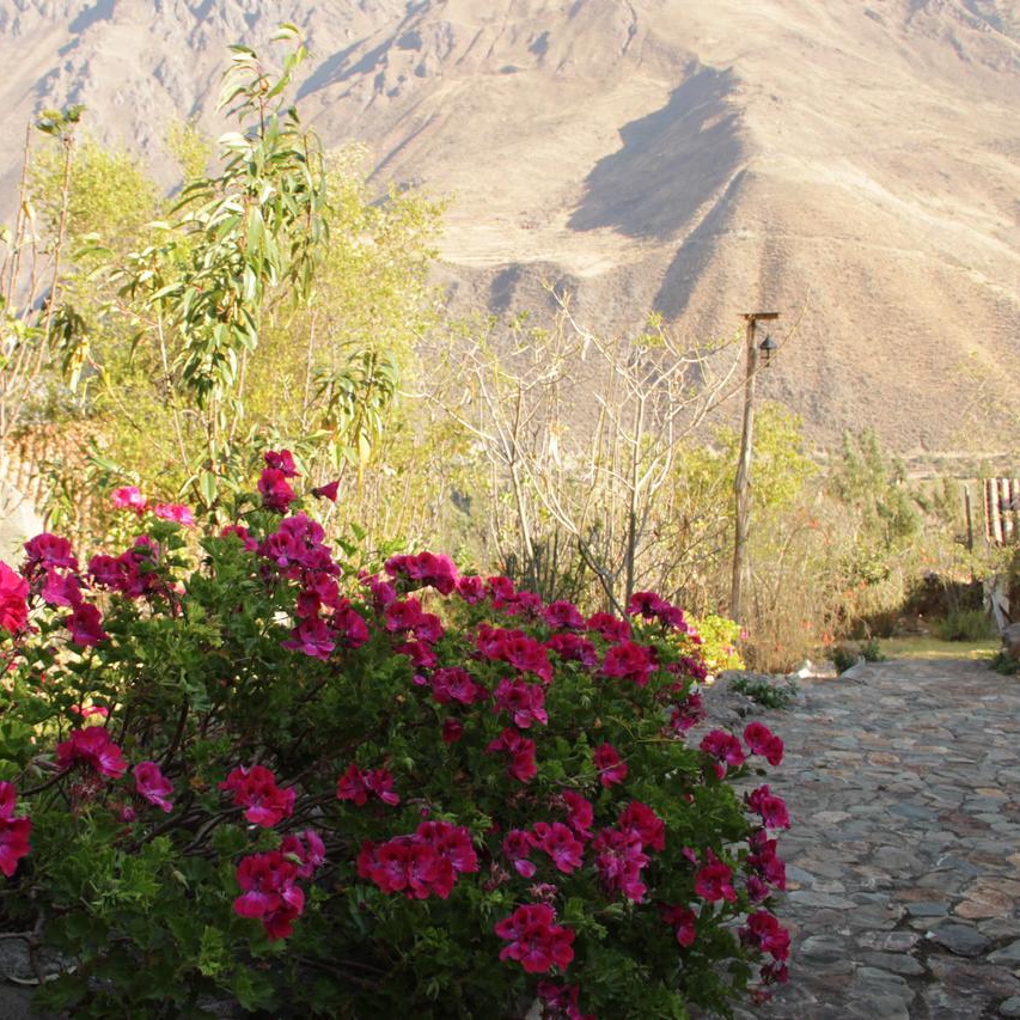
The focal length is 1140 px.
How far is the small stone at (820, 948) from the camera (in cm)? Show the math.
Edges: (794, 949), (846, 949)
Real size ≈ 14.8 cm
Size in the image = 846 - 794 = 52 px
Distance = focal length * real size / size in the image = 1140 * 14.8 / 52 = 324.5 cm
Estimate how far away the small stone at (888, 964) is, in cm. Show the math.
Edges: (860, 958), (923, 968)
Real size ≈ 17.4 cm
Size in the image = sqrt((923 - 860)^2 + (968 - 958)^2) = 64 px
Distance = focal length * real size / size in the image = 1140 * 17.4 / 64 = 309.9 cm
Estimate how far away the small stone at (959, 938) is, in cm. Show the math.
Edges: (929, 931), (991, 947)
Real size ≈ 18.4 cm
Size in the image = sqrt((991 - 929)^2 + (947 - 931)^2) = 64 px
Distance = focal length * real size / size in the image = 1140 * 18.4 / 64 = 327.8 cm
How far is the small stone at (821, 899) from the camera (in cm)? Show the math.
Edges: (786, 897), (856, 903)
Real size ≈ 22.2 cm
Size in the image = sqrt((856 - 786)^2 + (903 - 897)^2) = 70 px
Distance = focal length * real size / size in the image = 1140 * 22.2 / 70 = 361.5 cm
